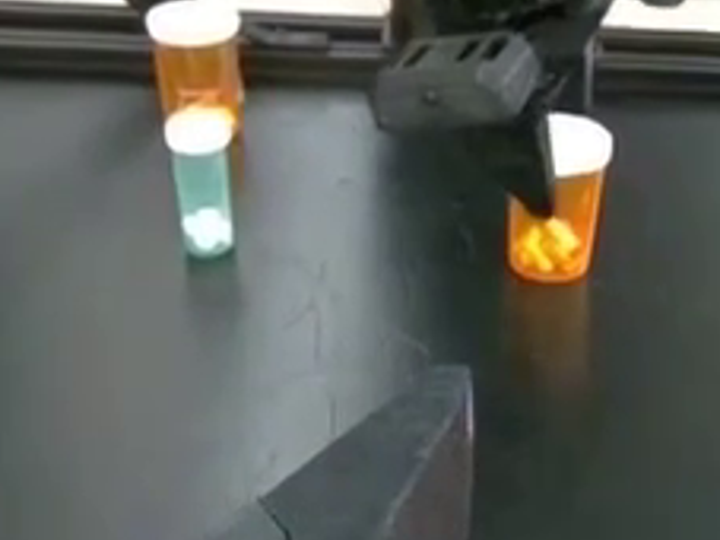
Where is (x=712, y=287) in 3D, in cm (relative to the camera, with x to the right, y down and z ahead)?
(16.3, 0.8, 46.0)

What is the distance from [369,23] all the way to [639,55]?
0.18 metres

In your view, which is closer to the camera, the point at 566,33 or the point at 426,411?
the point at 426,411

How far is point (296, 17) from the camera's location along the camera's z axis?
0.68m

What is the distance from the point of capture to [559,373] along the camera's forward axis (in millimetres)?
415

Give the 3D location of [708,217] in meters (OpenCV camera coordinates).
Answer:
(0.180, -0.027, 0.511)

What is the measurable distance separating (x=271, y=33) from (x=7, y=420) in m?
0.33

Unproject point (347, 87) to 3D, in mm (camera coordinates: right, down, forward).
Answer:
(-5, -112, 644)

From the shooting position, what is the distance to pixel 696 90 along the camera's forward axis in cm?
63.5

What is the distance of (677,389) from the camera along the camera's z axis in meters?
0.40

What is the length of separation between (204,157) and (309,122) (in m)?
0.14

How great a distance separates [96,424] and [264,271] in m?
0.11

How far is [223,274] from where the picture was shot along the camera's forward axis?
480 mm

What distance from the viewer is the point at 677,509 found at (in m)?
0.35

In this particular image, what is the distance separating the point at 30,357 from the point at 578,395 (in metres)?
0.21

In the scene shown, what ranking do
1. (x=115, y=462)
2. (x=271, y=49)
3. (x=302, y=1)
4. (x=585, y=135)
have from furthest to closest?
(x=302, y=1) → (x=271, y=49) → (x=585, y=135) → (x=115, y=462)

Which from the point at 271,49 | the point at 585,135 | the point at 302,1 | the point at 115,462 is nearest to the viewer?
the point at 115,462

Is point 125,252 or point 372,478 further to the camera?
point 125,252

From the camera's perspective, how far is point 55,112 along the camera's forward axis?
2.033 feet

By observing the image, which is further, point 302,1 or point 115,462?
point 302,1

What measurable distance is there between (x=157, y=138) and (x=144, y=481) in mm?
261

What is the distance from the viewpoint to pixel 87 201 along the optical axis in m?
0.54

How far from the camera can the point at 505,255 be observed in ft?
1.60
